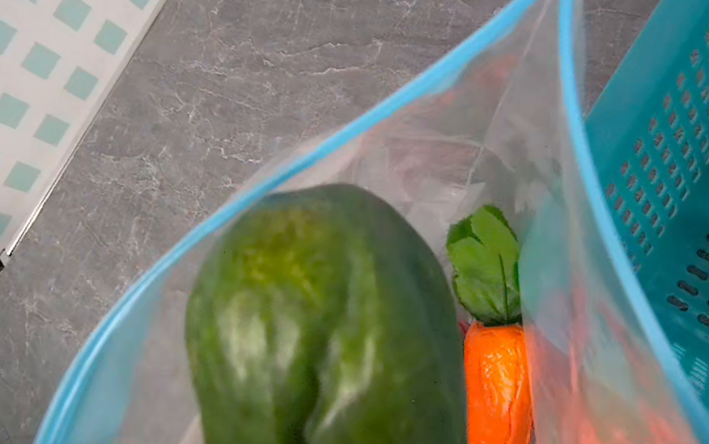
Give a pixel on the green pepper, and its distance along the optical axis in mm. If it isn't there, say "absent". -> [320, 323], 67 millimetres
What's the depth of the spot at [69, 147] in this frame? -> Approximately 642 millimetres
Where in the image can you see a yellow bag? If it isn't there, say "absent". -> absent
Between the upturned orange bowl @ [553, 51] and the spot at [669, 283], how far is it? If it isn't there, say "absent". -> absent
